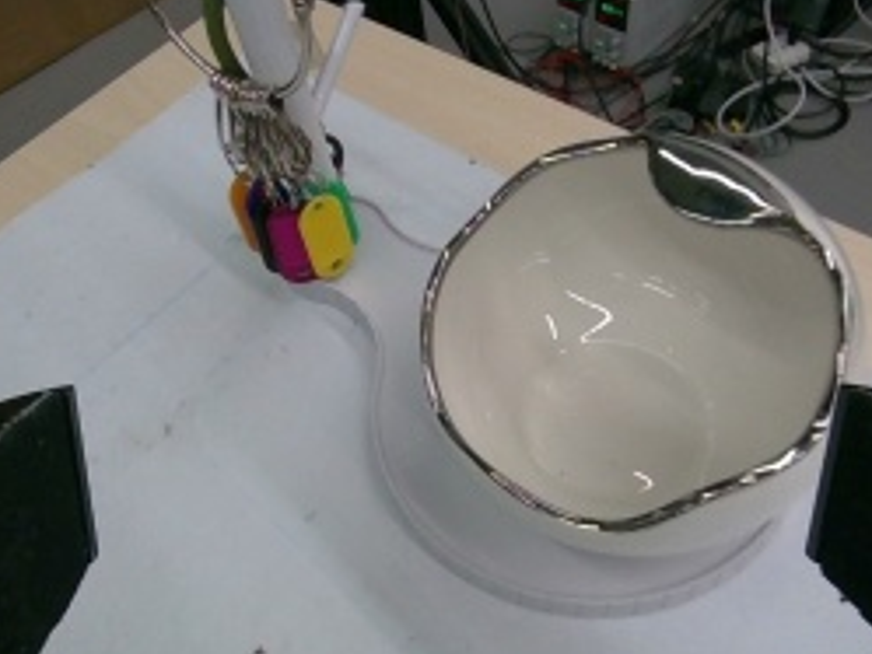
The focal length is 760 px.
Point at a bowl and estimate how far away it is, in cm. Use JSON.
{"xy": [639, 313], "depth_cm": 28.5}
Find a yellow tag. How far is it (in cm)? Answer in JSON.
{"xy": [323, 218], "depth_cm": 33.1}
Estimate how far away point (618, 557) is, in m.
0.27
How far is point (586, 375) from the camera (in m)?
0.30
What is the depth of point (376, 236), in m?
0.37
